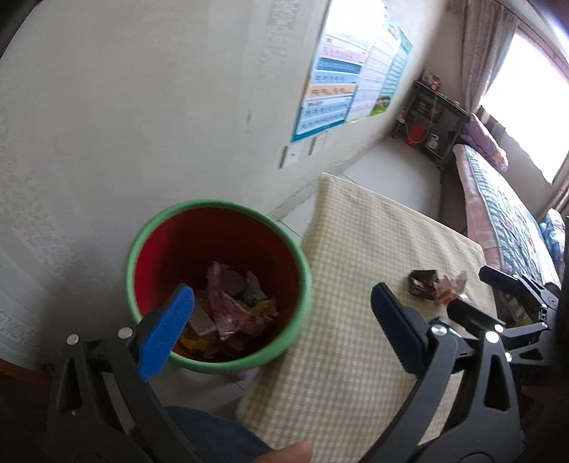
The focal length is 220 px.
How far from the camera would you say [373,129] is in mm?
1361

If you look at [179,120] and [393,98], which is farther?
[393,98]

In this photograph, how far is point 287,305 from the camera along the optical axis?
31.3cm

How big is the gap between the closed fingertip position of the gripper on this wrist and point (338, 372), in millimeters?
192

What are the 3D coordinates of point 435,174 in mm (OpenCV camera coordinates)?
(1527, -492, 1757)

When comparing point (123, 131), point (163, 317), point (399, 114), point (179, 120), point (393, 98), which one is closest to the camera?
point (163, 317)

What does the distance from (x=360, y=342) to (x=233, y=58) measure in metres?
0.494

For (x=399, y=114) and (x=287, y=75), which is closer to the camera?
(x=287, y=75)

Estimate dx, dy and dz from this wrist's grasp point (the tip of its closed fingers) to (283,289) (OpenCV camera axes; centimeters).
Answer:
(0.1, 6.9, 21.0)

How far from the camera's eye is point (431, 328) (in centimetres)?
6.3

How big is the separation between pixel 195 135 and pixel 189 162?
5.8 cm

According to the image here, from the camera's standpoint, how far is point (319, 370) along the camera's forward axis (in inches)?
8.80

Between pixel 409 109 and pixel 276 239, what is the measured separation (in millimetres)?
2433

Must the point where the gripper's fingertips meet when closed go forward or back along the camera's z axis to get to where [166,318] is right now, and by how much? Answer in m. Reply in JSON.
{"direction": "back", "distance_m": 0.052}

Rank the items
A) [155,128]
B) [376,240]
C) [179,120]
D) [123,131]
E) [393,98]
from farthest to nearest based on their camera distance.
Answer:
[393,98] → [376,240] → [179,120] → [155,128] → [123,131]

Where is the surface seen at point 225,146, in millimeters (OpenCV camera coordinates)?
(-125, -170, 446)

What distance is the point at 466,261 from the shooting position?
16.05 inches

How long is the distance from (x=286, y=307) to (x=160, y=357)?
26.5 centimetres

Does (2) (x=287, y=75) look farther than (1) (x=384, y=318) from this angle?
Yes

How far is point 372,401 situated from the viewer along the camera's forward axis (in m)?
0.199

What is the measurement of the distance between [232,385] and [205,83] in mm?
756

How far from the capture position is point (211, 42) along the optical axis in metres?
0.241

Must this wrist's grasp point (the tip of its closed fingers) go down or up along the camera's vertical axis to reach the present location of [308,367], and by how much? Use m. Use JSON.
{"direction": "down", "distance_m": 0.140}

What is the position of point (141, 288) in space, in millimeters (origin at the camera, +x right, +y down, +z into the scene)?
(-195, 89, 247)

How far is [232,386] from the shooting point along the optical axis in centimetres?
51.4

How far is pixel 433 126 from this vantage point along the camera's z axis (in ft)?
6.186

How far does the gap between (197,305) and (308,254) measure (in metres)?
0.234
